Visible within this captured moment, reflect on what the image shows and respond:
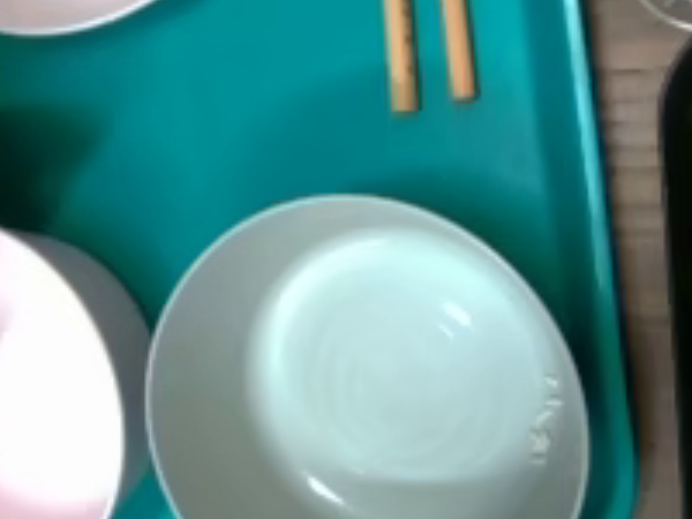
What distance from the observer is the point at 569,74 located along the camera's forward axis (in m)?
0.301

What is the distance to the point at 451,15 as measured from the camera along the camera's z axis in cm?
31.1

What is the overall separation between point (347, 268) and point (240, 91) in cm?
6.4

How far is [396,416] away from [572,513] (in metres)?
0.073

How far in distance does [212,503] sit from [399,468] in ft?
0.185

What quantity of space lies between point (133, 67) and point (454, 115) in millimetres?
106

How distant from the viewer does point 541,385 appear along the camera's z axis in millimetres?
316

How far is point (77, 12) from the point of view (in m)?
0.344

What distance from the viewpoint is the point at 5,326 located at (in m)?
0.368

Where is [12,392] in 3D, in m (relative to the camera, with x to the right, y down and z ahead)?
(-0.116, 0.046, 0.377)

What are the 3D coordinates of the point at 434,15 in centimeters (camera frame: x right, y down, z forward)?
(2.3, -6.8, 31.6)

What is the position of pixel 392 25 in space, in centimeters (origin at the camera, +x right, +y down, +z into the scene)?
(1.2, -6.5, 31.6)

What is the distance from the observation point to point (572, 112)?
0.301 meters

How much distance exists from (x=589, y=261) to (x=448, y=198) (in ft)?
0.140

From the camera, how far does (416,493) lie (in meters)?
0.333

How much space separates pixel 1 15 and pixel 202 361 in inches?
5.15

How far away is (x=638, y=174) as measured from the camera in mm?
305

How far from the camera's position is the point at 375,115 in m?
0.327
